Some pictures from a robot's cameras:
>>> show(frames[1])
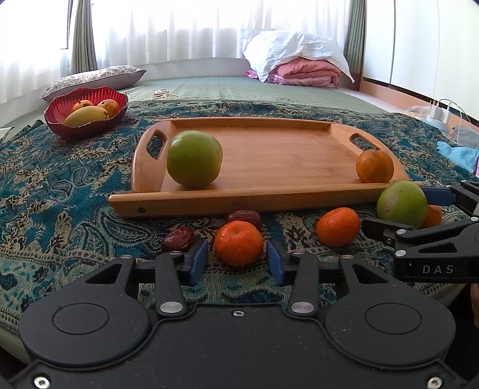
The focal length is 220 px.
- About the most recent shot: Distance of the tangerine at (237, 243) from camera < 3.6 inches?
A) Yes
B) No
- B
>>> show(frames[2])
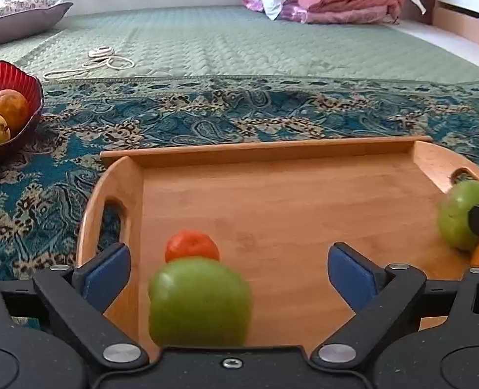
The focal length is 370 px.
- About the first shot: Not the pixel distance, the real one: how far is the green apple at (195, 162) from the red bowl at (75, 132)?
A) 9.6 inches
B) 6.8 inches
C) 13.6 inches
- C
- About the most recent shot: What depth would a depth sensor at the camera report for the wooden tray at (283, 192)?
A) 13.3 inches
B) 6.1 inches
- A
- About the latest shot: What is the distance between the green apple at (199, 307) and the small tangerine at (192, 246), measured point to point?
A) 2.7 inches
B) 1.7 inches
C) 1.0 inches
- A
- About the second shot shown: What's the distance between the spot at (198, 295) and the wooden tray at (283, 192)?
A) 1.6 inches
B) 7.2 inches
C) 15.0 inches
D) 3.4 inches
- B
